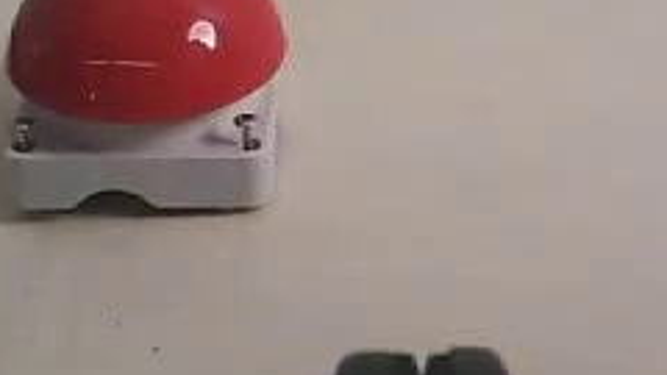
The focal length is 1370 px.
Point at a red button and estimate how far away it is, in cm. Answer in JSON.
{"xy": [148, 26], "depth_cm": 40.5}
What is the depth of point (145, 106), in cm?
40.7
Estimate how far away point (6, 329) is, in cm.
39.8
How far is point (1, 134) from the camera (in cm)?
48.1
